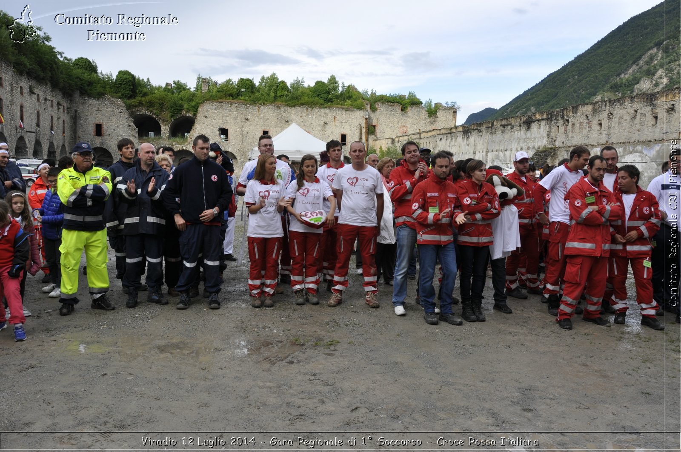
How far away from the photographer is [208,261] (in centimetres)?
587

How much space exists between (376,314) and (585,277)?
2422 millimetres

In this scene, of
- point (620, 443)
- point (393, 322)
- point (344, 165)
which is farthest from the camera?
point (344, 165)

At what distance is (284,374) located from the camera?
3922mm

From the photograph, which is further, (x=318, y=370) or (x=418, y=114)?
(x=418, y=114)

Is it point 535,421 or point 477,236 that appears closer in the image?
point 535,421

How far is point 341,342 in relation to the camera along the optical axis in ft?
15.5

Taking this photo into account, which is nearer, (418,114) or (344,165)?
(344,165)

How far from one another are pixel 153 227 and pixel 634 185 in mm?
6004

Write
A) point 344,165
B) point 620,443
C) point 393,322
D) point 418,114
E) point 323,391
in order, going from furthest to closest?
point 418,114 → point 344,165 → point 393,322 → point 323,391 → point 620,443

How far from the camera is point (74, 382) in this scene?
3666 mm

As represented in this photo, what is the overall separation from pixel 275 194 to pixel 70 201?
7.62 ft

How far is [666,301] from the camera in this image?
6.02 metres

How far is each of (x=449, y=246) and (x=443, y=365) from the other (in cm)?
165

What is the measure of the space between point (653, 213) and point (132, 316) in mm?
6235

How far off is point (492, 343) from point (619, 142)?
13.2 metres

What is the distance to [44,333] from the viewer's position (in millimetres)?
4797

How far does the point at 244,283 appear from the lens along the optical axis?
7.25 metres

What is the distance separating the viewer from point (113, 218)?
19.0 feet

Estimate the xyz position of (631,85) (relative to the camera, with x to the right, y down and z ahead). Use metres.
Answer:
(24.54, -11.85, 39.31)

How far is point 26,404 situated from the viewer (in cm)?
332

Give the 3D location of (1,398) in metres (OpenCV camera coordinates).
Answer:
(-2.46, 1.26, 3.39)

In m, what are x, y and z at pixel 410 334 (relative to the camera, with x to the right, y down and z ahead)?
(0.75, 1.17, 5.04)
